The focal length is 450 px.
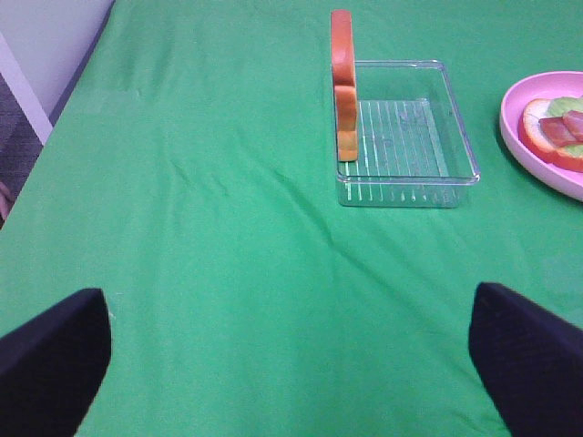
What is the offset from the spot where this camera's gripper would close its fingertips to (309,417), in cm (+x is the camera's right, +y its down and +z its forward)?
(1.4, 12.8, 21.0)

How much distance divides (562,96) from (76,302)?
608 millimetres

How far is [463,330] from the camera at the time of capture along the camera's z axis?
1.223ft

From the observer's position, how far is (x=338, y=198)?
1.513 feet

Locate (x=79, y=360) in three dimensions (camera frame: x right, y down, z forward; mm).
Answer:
(-48, 37, 104)

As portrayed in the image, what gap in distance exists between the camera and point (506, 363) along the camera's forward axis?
10.5cm

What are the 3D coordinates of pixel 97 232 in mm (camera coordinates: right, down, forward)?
(-185, 33, 436)

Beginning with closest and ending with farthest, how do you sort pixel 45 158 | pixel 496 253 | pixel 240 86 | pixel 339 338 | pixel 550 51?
1. pixel 339 338
2. pixel 496 253
3. pixel 45 158
4. pixel 240 86
5. pixel 550 51

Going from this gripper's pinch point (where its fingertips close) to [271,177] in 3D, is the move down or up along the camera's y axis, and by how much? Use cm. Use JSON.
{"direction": "up", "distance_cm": 5.5}

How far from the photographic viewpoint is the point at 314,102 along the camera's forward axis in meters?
0.562

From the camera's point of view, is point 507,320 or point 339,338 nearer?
point 507,320

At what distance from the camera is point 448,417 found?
1.085 ft

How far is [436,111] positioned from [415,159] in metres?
0.086

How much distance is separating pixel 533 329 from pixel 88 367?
100 millimetres

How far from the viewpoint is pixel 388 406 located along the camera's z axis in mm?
335

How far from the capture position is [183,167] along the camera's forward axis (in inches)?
19.30

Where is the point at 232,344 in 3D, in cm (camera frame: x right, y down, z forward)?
(-4.6, 11.8, 36.5)

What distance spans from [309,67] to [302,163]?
180mm

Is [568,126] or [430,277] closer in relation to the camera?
[430,277]

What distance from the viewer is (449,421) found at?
32.9 cm

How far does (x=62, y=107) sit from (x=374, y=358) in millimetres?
503

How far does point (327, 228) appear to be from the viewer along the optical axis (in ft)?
1.439

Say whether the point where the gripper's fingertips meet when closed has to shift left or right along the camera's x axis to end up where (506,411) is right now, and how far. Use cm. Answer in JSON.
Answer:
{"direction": "right", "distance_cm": 5.1}

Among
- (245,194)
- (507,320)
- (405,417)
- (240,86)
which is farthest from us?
(240,86)

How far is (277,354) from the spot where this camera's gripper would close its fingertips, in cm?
25.6

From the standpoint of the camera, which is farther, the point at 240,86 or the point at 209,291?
the point at 240,86

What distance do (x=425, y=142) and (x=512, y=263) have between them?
0.552 feet
